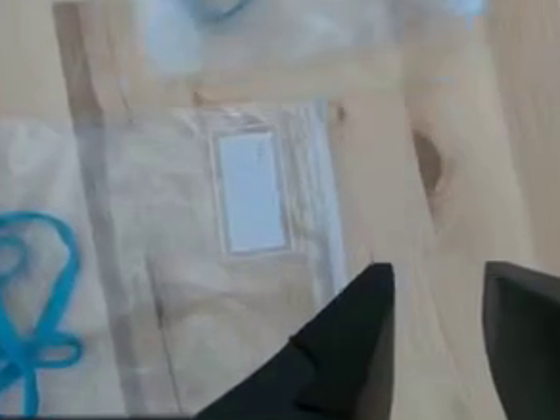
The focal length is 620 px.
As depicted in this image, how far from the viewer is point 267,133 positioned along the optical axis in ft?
0.831

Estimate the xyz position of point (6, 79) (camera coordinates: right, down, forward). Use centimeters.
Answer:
(-9.9, -4.8, 24.3)

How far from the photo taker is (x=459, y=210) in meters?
0.262

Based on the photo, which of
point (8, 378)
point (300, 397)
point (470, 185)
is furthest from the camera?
point (470, 185)

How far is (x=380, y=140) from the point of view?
259 millimetres

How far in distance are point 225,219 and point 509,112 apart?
0.134 m

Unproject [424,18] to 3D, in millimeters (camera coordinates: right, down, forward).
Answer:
(64, -85, 265)

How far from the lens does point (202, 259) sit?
0.247 m

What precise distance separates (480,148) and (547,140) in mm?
34

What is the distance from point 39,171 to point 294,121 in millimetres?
96

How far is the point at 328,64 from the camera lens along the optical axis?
0.258 m

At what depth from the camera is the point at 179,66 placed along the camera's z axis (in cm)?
25.0

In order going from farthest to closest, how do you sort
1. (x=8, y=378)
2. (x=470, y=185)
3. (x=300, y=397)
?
(x=470, y=185) > (x=8, y=378) > (x=300, y=397)

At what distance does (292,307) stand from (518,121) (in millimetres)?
130

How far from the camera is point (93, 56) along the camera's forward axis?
246mm

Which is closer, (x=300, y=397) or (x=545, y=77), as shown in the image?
(x=300, y=397)

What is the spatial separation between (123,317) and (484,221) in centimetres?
15.1

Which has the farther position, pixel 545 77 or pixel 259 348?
pixel 545 77

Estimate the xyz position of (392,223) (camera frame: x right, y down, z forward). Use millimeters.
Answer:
(48, 6, 258)

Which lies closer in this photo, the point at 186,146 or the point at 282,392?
the point at 282,392

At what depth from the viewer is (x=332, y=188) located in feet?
0.838

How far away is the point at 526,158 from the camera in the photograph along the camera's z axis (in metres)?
0.267

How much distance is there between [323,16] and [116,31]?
0.082 m
